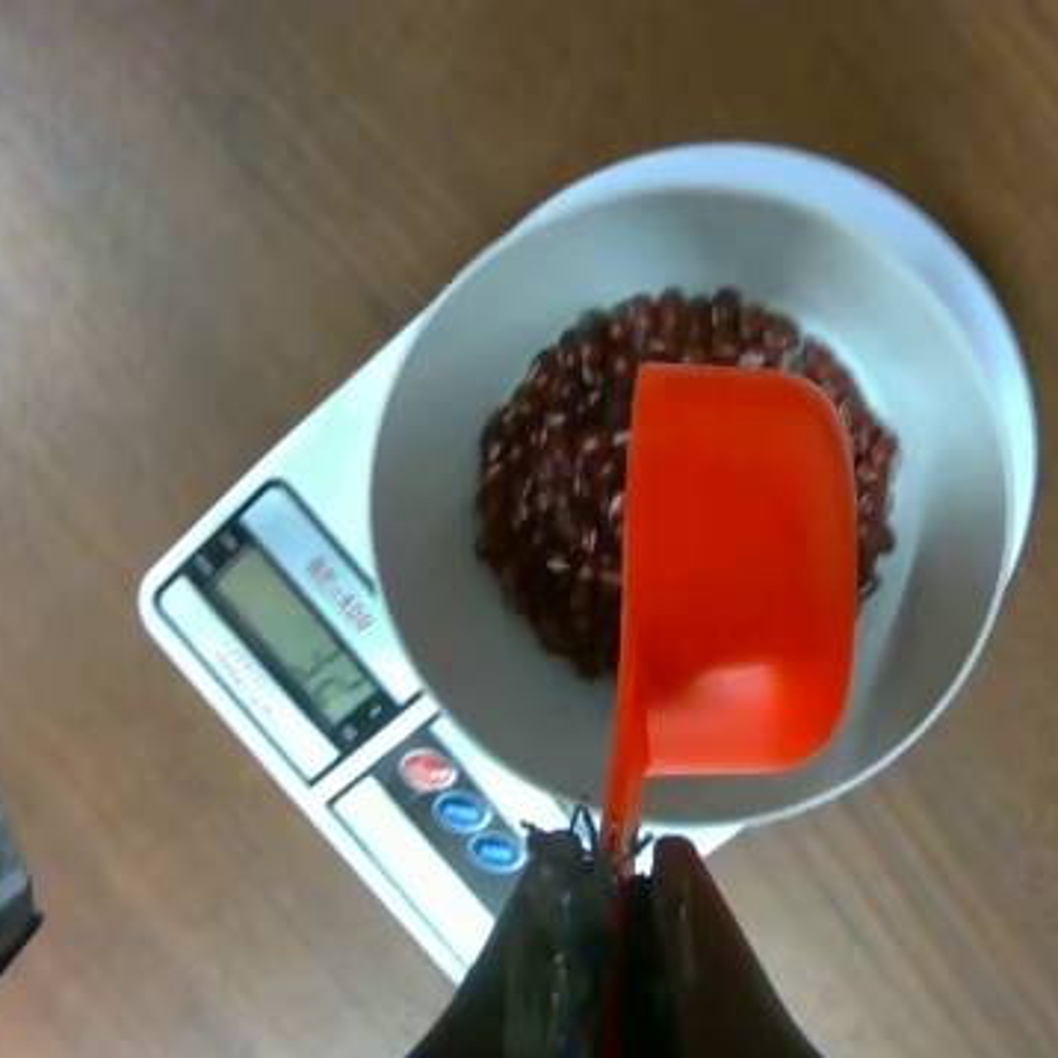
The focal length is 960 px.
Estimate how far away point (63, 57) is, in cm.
26.4
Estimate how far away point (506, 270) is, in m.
0.18
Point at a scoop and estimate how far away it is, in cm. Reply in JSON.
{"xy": [743, 503], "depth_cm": 12.2}
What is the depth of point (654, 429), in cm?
12.5
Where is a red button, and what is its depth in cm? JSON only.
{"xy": [427, 769], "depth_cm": 25.7}
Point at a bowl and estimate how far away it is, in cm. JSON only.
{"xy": [690, 237], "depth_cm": 19.1}
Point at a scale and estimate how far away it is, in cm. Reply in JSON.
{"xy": [264, 610], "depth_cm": 25.7}
